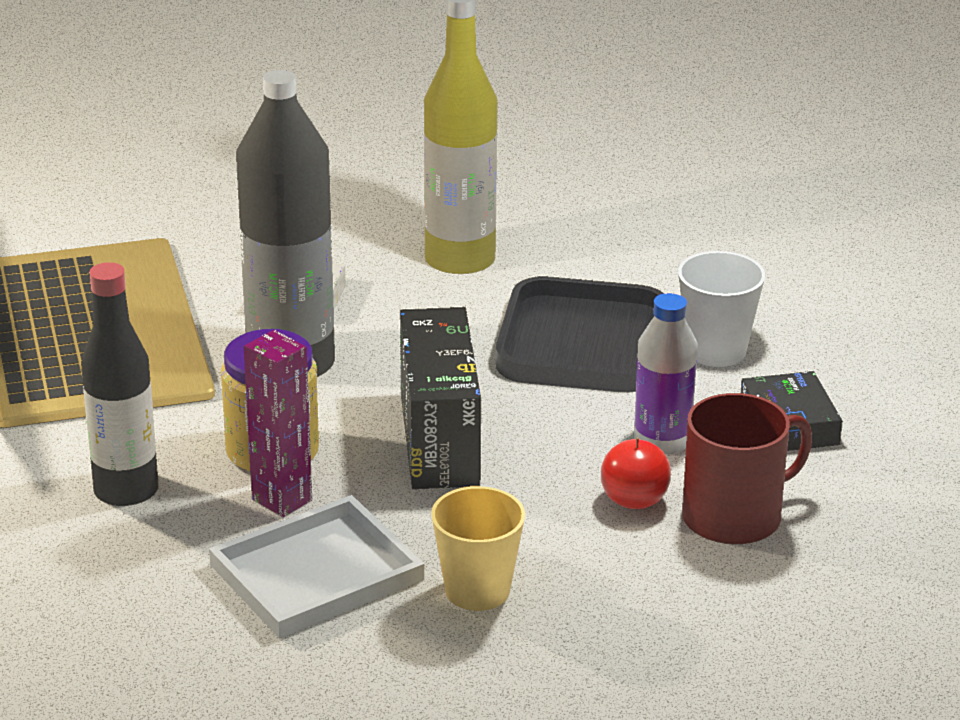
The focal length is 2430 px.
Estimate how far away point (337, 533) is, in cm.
217.6
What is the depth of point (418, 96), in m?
2.919
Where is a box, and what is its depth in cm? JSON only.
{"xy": [440, 398], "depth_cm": 218.9}
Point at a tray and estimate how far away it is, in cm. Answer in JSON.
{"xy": [574, 333], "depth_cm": 246.3}
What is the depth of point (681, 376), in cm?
224.6
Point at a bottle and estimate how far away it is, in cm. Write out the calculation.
Location: (286, 221)
Edges: (240, 225), (330, 222)
Size in pixels = √((330 - 240)² + (225 - 222)²) = 90 px
Actual size ≈ 8.6 cm
Depth = focal length × actual size / size in pixels = 2430 × 8.6 / 90 = 232.2 cm
